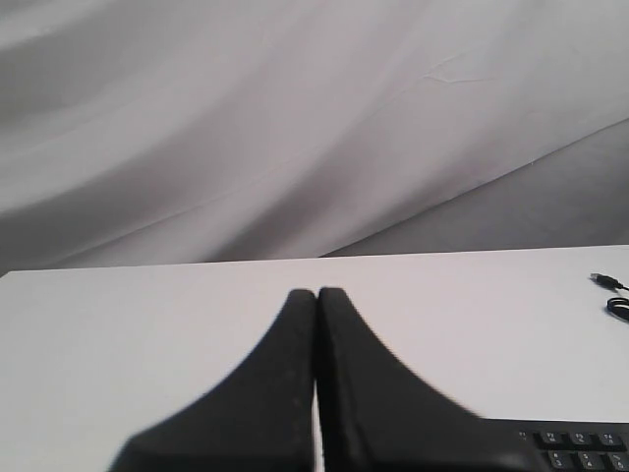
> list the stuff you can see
white table, keyboard, black cable, pale fabric backdrop, dark gripper
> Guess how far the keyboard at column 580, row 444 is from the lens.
26.1 centimetres, roughly.
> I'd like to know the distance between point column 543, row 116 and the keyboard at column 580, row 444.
About 49.8 centimetres, straight-line.
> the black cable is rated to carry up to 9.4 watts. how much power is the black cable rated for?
the black cable is rated for up to 9.4 watts.
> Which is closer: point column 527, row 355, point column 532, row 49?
Point column 527, row 355 is closer to the camera.
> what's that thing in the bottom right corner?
a black keyboard
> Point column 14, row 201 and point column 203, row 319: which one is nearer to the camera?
Point column 203, row 319, it seems.
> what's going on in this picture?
a dark gripper reaches over a mostly bare white table with a keyboard at the front edge and a black cable off to the right, in front of a pale fabric backdrop.
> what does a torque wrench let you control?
it lets you control how tightly a bolt or nut gets turned.
